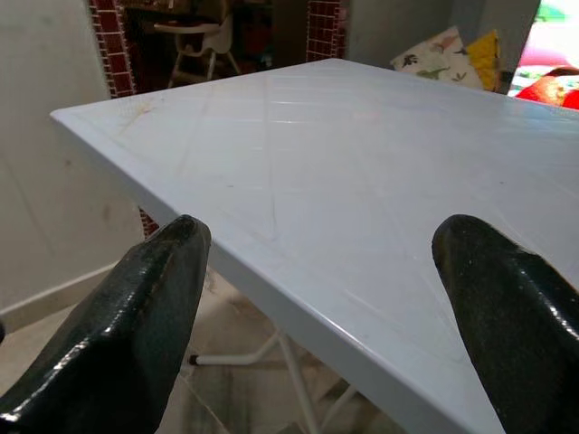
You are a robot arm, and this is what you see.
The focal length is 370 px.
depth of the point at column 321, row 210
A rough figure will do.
Approximately 36 cm

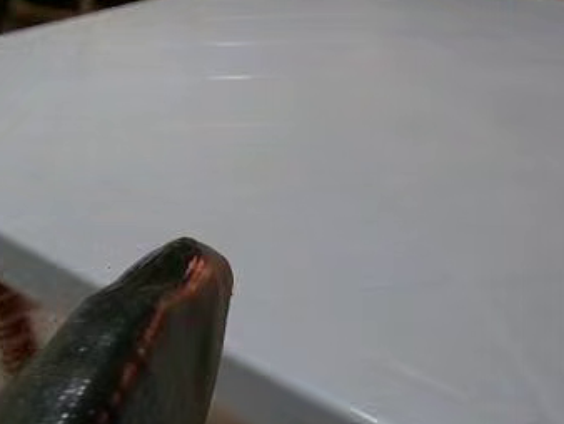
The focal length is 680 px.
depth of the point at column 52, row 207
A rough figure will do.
Approximately 42 cm

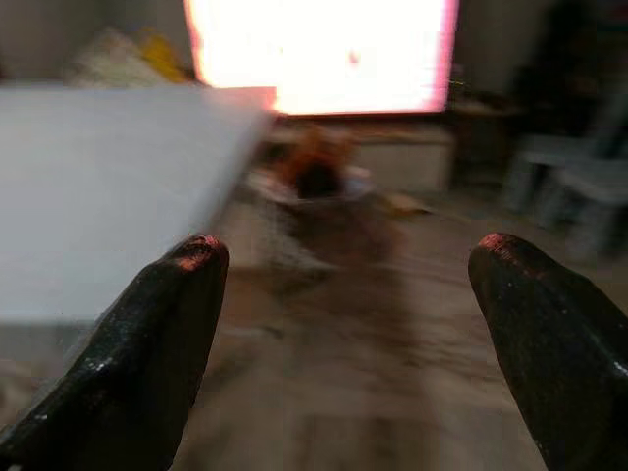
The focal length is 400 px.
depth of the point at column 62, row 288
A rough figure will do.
Approximately 29 cm

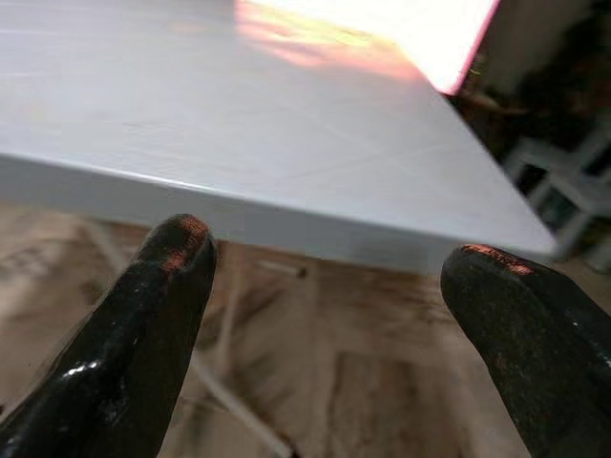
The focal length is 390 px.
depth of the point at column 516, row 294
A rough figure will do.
Approximately 8 cm

